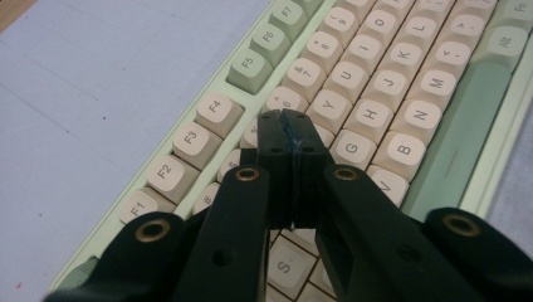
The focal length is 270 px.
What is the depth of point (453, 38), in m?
0.133
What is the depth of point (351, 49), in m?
0.137
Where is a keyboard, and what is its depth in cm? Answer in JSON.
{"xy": [404, 72], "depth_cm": 13.0}
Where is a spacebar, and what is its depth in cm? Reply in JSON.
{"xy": [439, 183], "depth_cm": 10.9}
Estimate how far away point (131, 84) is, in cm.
19.9
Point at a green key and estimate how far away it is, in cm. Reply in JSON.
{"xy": [250, 71], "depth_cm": 13.6}
